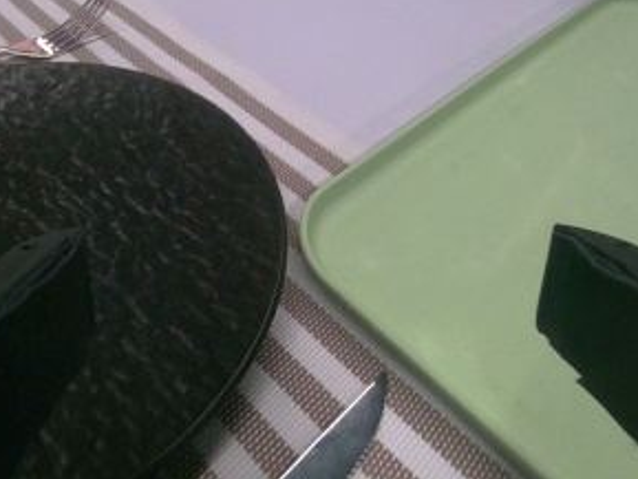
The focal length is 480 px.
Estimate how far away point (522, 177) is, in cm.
23.5
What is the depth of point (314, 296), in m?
0.19
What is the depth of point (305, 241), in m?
0.19
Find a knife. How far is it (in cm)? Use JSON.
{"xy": [338, 438], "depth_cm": 15.6}
